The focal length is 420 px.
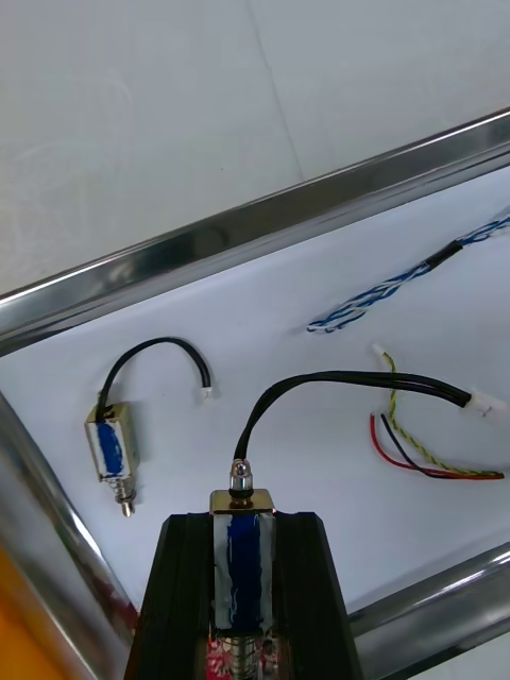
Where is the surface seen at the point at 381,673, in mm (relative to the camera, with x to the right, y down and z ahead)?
(72, 181, 217)

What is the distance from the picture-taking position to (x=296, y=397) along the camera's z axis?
0.639 feet

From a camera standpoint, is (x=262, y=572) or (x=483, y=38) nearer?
(x=262, y=572)

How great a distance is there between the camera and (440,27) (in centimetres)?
16.5

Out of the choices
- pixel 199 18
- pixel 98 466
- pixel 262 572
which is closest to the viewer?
pixel 262 572

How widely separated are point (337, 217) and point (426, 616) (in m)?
0.225

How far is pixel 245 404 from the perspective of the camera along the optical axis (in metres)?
0.191

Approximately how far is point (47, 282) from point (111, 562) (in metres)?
0.144

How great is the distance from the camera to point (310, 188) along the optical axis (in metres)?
0.142

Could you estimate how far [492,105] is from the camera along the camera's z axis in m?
0.177

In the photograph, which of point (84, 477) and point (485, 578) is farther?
point (485, 578)

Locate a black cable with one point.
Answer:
(319, 379)

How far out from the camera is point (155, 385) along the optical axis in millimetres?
181

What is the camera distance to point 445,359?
0.204 meters

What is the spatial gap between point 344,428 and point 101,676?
163 millimetres

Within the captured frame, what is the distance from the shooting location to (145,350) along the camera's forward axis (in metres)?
0.175

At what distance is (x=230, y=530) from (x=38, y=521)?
123mm

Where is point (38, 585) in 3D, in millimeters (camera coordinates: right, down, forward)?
(-87, 108, 175)
